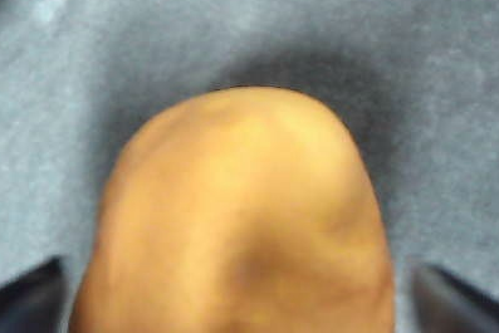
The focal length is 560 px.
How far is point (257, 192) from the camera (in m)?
0.094
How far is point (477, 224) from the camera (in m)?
0.144
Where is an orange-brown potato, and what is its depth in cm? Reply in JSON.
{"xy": [236, 294], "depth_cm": 8.8}
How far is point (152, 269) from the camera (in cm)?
9.4
